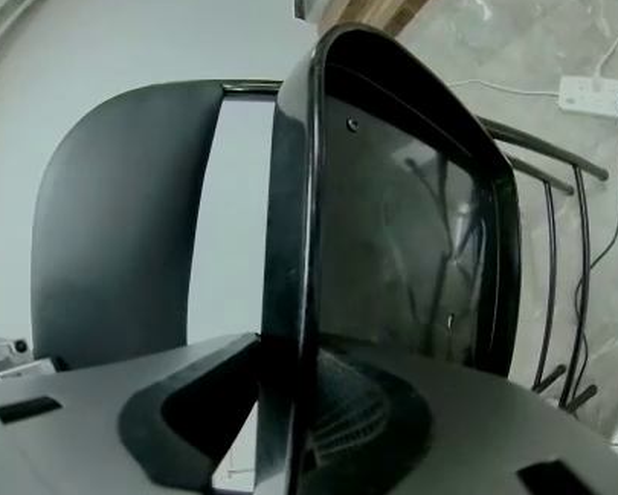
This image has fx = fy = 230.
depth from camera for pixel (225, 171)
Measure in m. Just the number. 1.009
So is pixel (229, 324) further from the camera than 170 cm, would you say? nope
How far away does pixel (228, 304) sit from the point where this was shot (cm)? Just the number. 97.3
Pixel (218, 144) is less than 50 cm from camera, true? nope
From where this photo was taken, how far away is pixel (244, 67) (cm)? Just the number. 108.3
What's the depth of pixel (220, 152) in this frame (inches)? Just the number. 39.5
